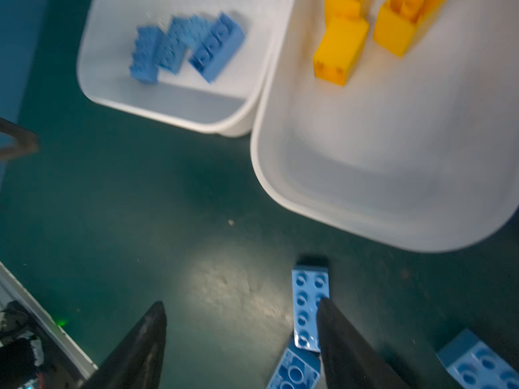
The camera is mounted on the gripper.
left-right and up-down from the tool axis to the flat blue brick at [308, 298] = right: 6.6 cm, down: 8.5 cm
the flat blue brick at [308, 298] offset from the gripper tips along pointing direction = 7.2 cm
